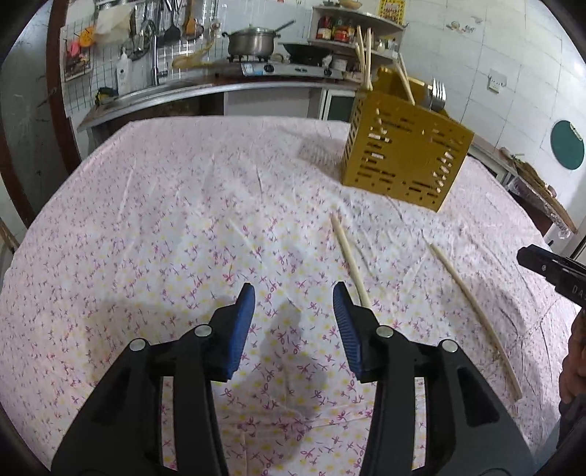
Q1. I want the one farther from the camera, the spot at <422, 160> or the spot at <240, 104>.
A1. The spot at <240, 104>

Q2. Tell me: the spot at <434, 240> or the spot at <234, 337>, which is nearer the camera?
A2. The spot at <234, 337>

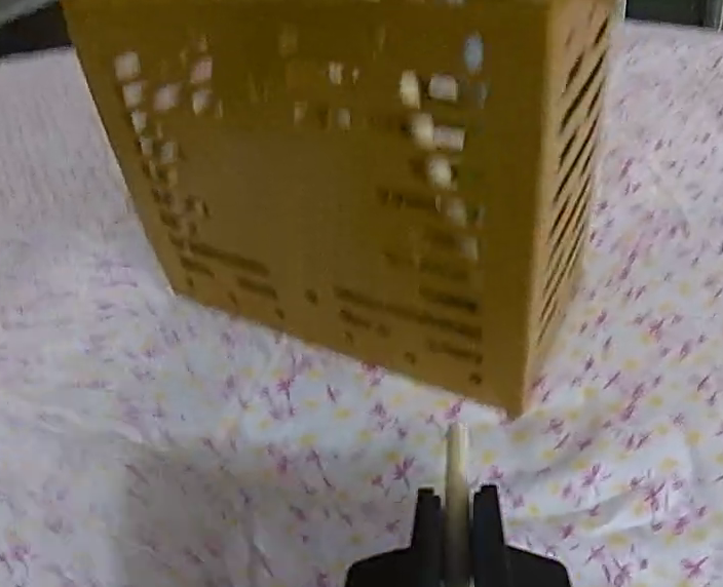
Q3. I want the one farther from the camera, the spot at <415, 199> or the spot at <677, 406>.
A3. The spot at <677, 406>

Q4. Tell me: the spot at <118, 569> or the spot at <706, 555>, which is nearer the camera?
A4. The spot at <706, 555>

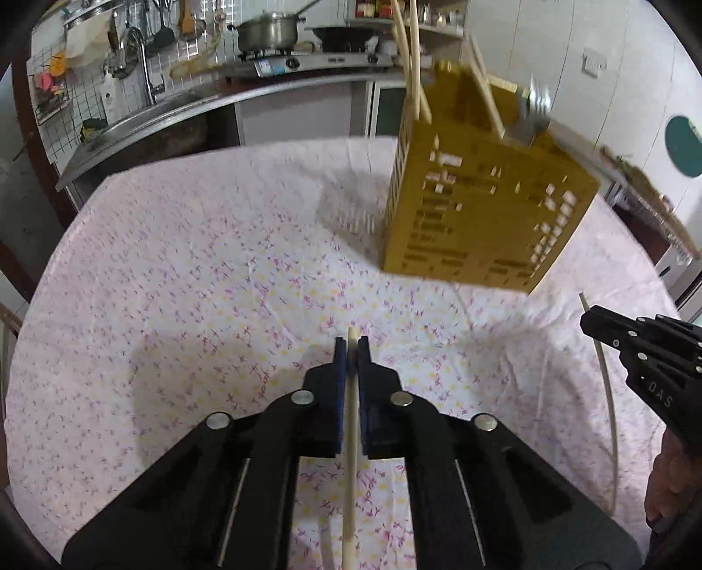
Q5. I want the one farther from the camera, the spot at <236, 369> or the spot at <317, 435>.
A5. The spot at <236, 369>

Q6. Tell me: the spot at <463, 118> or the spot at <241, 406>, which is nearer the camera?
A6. The spot at <241, 406>

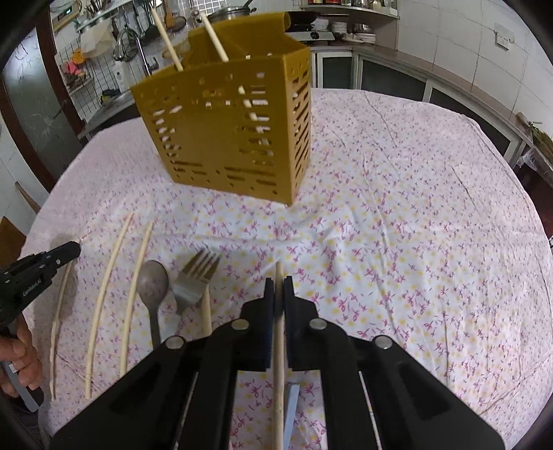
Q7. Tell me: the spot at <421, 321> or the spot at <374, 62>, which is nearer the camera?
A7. The spot at <421, 321>

